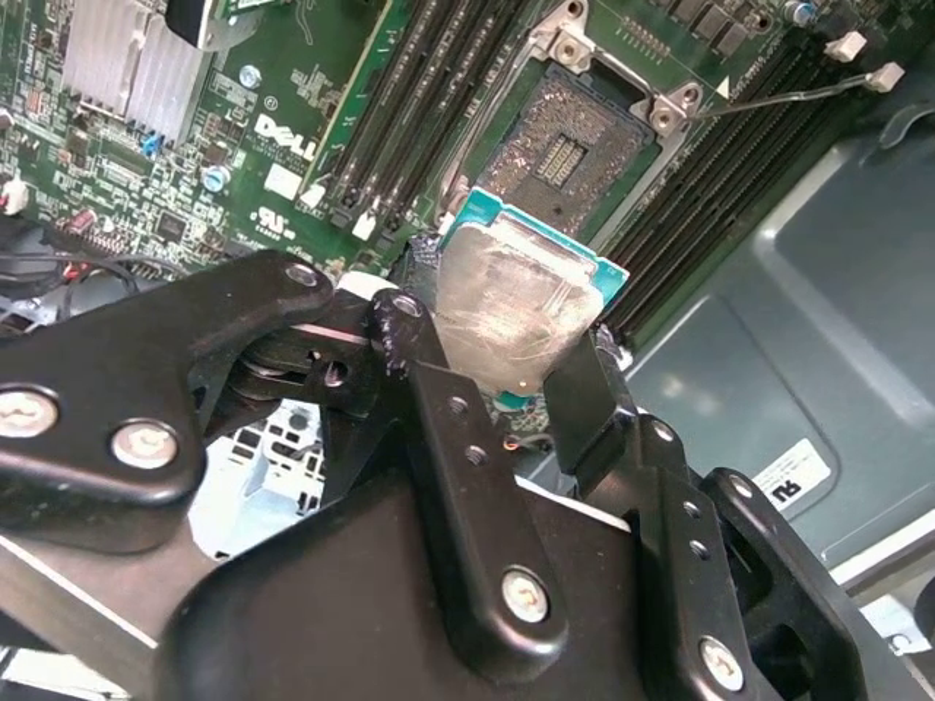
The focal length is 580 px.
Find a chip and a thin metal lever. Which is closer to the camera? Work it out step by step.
Chip: at (519, 300), depth ≈ 14.3 cm
Thin metal lever: at (791, 97), depth ≈ 21.7 cm
Compare the depths: 14.3 < 21.7
Closer to the camera: chip
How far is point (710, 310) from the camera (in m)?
0.259
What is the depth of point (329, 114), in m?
0.229
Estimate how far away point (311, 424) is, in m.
0.339
